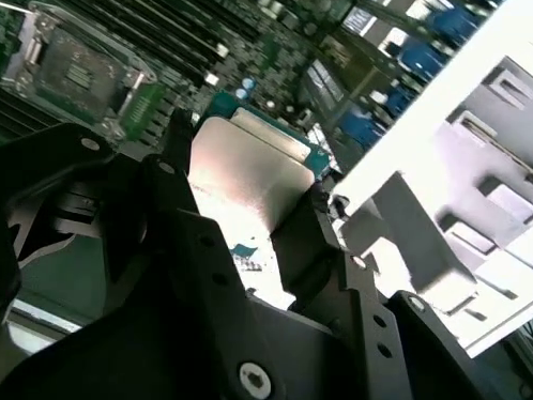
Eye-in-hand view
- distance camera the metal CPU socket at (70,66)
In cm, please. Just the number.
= 32.4
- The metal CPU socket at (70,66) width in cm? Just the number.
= 8.8
